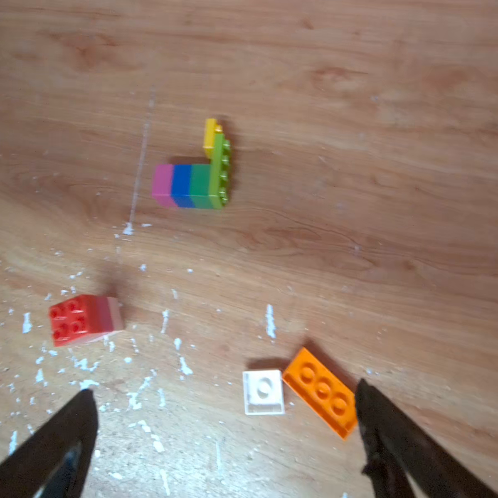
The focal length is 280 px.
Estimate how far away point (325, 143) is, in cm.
29.5
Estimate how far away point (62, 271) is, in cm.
30.6
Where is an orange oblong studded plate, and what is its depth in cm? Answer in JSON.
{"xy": [320, 390], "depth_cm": 23.5}
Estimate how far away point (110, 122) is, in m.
0.343
